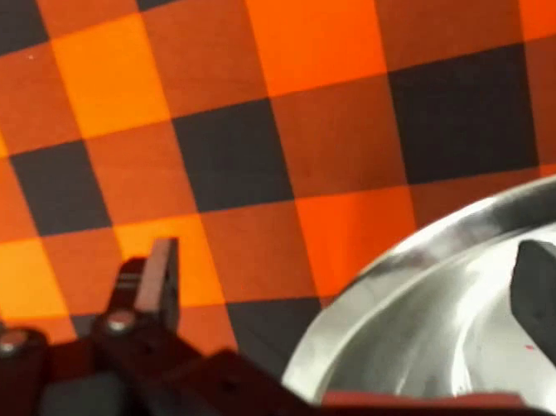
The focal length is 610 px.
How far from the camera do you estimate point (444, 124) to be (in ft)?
0.69

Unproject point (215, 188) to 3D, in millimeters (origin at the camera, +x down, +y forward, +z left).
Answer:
(-8, 244, 25)

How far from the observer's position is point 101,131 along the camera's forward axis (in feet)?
0.81

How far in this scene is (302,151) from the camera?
8.97 inches

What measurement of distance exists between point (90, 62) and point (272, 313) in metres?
0.13

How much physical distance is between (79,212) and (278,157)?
98 mm

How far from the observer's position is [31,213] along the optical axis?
274 millimetres

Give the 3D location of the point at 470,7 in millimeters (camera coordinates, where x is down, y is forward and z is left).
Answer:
(-63, 194, -60)

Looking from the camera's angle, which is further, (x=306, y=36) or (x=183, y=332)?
(x=183, y=332)

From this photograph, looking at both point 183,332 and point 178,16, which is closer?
point 178,16

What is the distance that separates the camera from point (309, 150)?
0.23 metres

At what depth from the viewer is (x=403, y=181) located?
22.3 centimetres

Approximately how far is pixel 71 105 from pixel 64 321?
4.44 inches

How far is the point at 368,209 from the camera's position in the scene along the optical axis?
0.756 ft

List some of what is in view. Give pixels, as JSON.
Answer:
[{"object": "dish", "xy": [418, 257]}]

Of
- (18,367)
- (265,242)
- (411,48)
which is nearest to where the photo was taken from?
(18,367)

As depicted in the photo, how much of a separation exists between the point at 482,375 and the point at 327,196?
8.4cm

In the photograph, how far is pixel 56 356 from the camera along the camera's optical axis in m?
0.11
